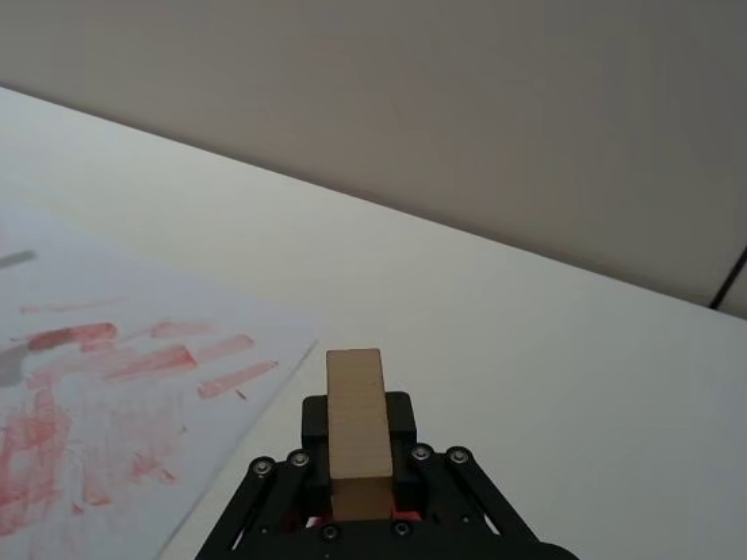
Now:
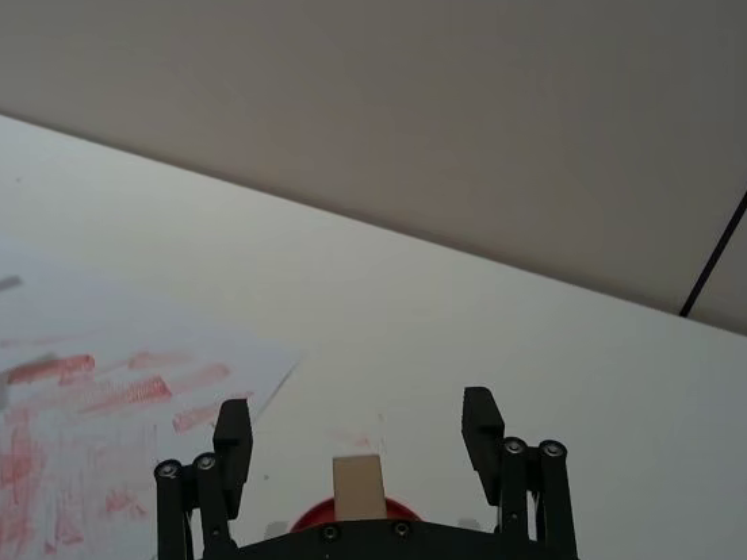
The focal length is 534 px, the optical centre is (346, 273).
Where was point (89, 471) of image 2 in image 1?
[115, 435]
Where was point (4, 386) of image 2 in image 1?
[25, 351]
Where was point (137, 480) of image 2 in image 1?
[163, 445]
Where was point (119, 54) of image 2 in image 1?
[137, 29]
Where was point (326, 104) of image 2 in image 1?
[348, 81]
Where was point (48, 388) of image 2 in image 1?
[69, 354]
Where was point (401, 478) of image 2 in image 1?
hidden
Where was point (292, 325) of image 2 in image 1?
[315, 298]
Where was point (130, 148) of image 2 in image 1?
[144, 125]
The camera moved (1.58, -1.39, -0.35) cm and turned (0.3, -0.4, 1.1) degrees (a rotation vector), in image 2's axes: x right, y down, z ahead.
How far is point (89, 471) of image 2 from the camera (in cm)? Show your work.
Match in image 1: (115, 435)
Lens distortion: small
With the camera's turn undone = (115, 435) rotated by (-0.3, 0.4, -1.1) degrees = (122, 442)
Shift in x = 122 - 89 = 33 px
Pixels from centre = 122 - 346 = -224 px
Depth = (focal length * move right - pixels from centre * move ahead) / shift = (534 * 1.58 - (-224) * (-0.35)) / 33 = (843.72 - 78.4) / 33 = 765.32 / 33 = 23.2 cm
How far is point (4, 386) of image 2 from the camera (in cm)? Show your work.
Match in image 1: (25, 351)
Lens distortion: small
With the camera's turn undone = (25, 351) rotated by (-0.3, 0.4, -1.1) degrees = (31, 360)
Shift in x = 31 - 4 = 27 px
Pixels from centre = 31 - 346 = -315 px
Depth = (focal length * move right - pixels from centre * move ahead) / shift = (534 * 1.58 - (-315) * (-0.35)) / 27 = (843.72 - 110.25) / 27 = 733.47 / 27 = 27.2 cm
